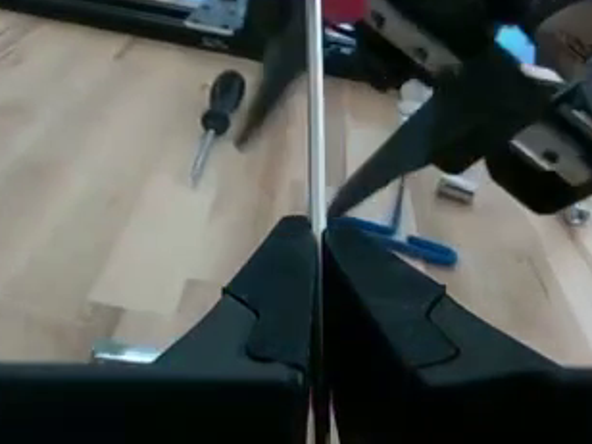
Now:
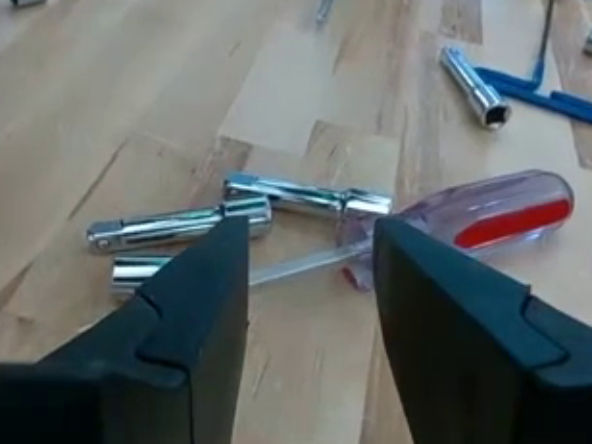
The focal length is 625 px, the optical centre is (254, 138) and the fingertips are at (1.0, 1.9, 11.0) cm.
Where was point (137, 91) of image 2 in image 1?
[9, 254]
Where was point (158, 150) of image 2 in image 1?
[26, 320]
